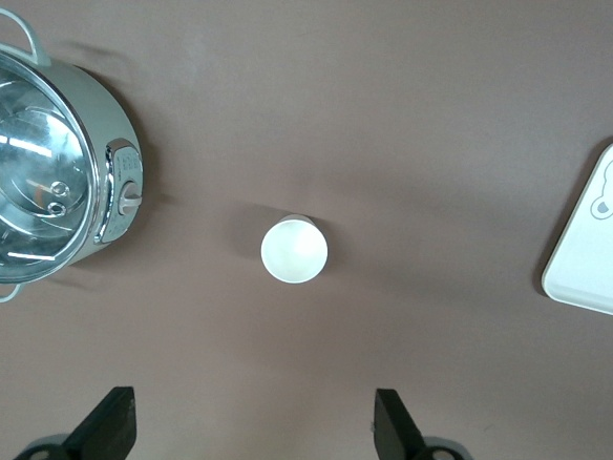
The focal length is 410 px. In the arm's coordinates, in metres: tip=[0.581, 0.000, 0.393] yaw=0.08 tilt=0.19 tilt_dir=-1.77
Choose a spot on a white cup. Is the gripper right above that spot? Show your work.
White cup: pixel (294, 249)
Spot straight below the gripper: (285, 235)
Gap right in the picture: about 0.010 m
Gap up in the picture: about -0.017 m
Picture right, in the arm's axes = (cos(yaw), sin(yaw)) = (cos(0.08), sin(0.08)) = (0.997, 0.080)
Picture up, in the arm's axes = (-sin(yaw), cos(yaw)) = (-0.080, 0.997)
Move = gap right * picture right + gap up * picture up = 0.010 * (0.997, 0.080) + (-0.017) * (-0.080, 0.997) = (0.011, -0.016) m
Target = tip + move = (0.581, 0.000) + (0.011, -0.016) = (0.592, -0.016) m
Length of the move = sqrt(0.011^2 + (-0.016)^2) = 0.019 m
Lined up (within 0.02 m)? 0.019 < 0.02, so yes
